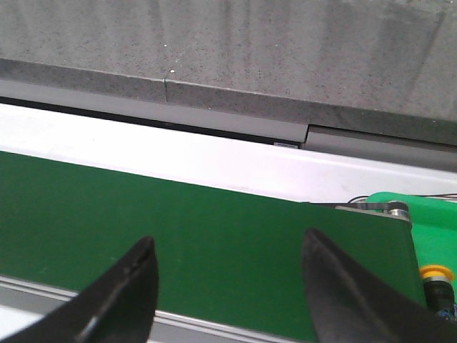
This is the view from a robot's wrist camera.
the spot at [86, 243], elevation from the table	7.1 cm
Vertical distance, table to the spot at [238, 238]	7.0 cm
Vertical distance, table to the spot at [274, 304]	7.1 cm
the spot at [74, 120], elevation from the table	0.0 cm
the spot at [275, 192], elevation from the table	0.0 cm
